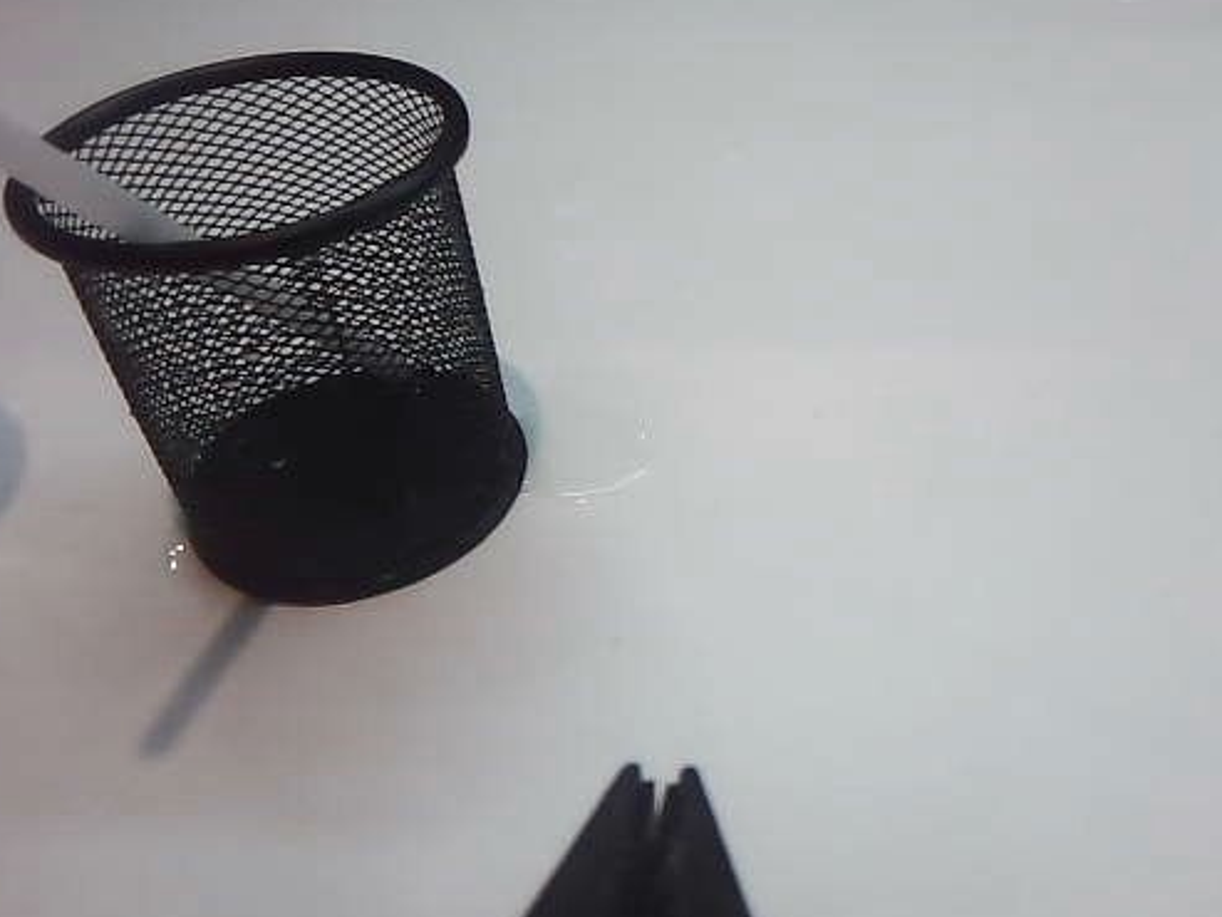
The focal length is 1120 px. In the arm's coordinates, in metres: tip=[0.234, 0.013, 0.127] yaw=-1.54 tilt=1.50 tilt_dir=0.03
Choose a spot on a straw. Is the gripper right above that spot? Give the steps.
Straw: at (60, 179)
Going straight down, the gripper lands: below the image
Gap right in the image ≈ -0.124 m
Gap up in the image ≈ 0.133 m
Image right, in the arm's axes = (cos(yaw), sin(yaw)) = (cos(-1.54), sin(-1.54)) = (0.031, -1.000)
Image up, in the arm's axes = (-sin(yaw), cos(yaw)) = (1.000, 0.031)
Move = gap right × image right + gap up × image up = -0.124 × (0.031, -1.000) + 0.133 × (1.000, 0.031) = (0.129, 0.128) m
New position = tip + move = (0.234, 0.013) + (0.129, 0.128) = (0.363, 0.141) m
Distance to move = √(0.129² + 0.128²) = 0.182 m
Lined up (within 0.02 m)? 0.182 ≥ 0.02, so no
